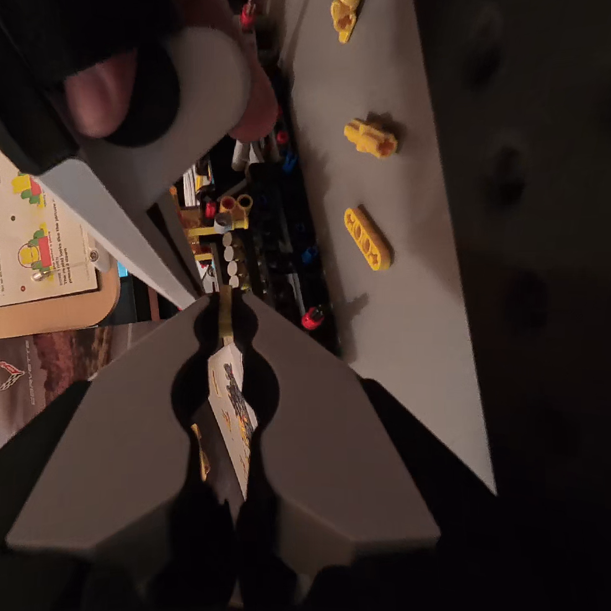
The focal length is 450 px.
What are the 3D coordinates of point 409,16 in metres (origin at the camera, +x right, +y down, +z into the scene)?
(0.026, -0.079, 0.138)

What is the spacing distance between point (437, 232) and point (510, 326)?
0.06m

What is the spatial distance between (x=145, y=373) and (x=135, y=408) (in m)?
0.01

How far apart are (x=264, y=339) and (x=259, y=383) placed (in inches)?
0.43

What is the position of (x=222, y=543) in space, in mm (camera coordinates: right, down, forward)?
(-49, 134, 236)

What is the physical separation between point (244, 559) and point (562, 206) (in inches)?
8.48

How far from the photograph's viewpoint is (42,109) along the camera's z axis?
0.315 feet

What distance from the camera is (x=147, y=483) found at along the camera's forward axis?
6.7 cm

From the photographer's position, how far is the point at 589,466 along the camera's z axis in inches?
2.77

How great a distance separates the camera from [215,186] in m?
0.25

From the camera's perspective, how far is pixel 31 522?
0.191ft

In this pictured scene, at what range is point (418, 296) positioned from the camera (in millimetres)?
145

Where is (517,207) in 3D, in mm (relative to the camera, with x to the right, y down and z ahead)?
(32, -15, 80)

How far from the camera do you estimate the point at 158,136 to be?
11.5 centimetres

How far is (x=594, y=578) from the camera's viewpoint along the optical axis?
0.07 metres

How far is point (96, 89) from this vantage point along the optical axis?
95mm
